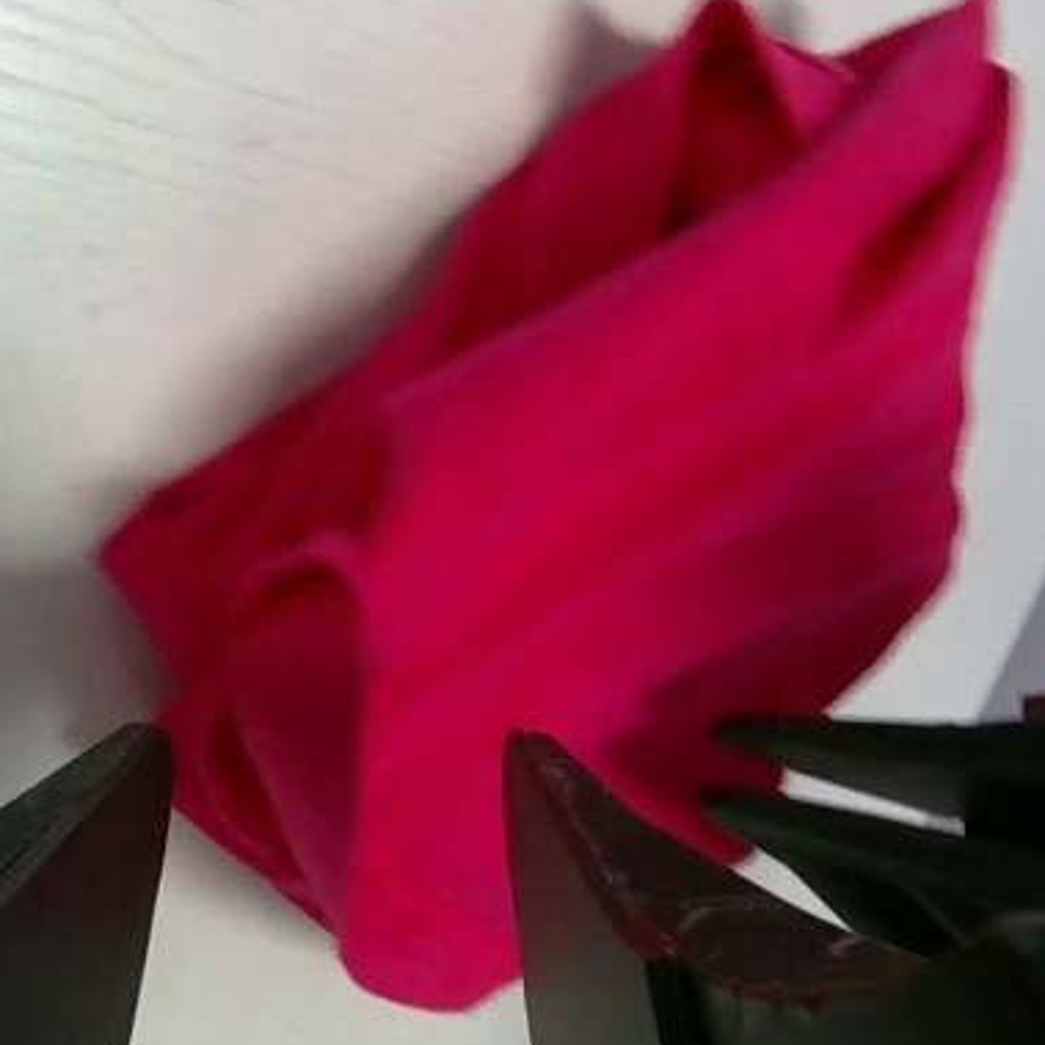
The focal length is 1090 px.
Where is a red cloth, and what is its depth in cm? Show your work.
Location: (627, 492)
Opposite edges: (244, 856), (1004, 167)
Apparent size = sqrt((1004 - 244)**2 + (856 - 167)**2) = 1026 px
True size ~ 20.4 cm
Depth = focal length * true size / apparent size = 1090 * 20.4 / 1026 = 21.7 cm
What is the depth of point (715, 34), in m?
0.188
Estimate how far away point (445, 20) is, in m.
0.184
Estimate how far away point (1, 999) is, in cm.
8.5
